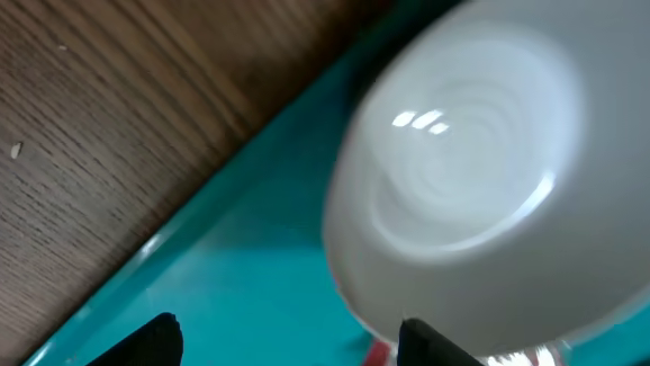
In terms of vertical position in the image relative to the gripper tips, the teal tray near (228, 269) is further up.
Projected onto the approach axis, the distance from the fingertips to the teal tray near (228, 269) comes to 6 centimeters.
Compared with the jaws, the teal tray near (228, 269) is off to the left.
